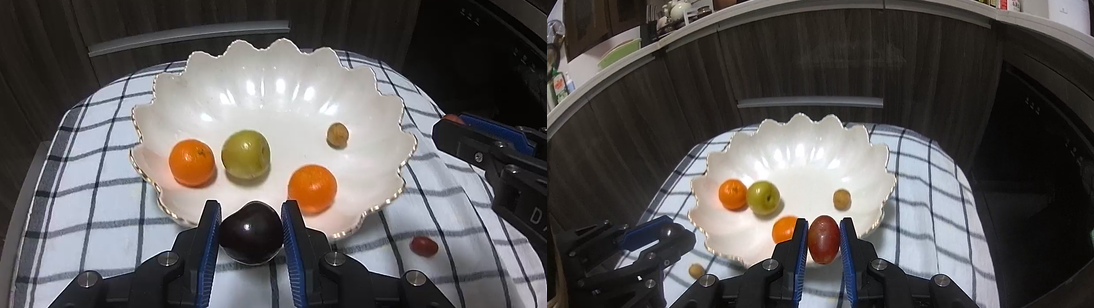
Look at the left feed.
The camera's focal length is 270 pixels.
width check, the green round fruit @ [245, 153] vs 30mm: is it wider yes
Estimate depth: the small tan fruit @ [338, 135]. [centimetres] 29.0cm
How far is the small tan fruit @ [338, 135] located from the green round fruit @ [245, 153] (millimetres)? 111mm
